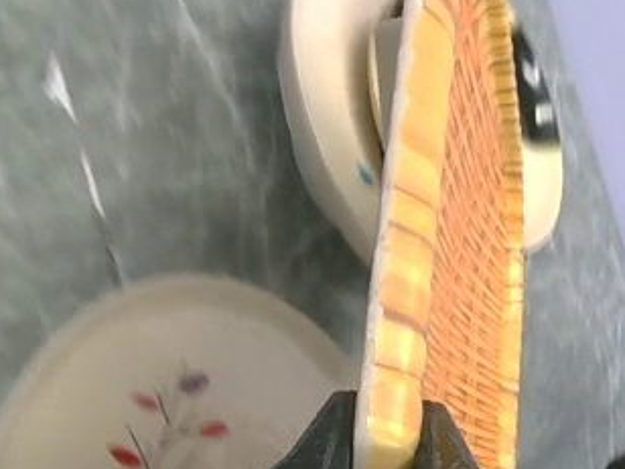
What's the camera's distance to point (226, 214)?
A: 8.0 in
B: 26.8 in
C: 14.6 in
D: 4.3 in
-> C
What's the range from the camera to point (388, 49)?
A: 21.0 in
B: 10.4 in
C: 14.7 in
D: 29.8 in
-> C
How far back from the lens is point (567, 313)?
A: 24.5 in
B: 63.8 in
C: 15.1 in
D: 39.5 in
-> A
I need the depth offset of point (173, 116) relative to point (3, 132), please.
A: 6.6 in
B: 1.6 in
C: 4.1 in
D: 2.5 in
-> D
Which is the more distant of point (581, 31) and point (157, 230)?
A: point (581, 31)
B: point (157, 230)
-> A
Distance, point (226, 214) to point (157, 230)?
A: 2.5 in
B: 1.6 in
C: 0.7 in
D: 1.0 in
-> B
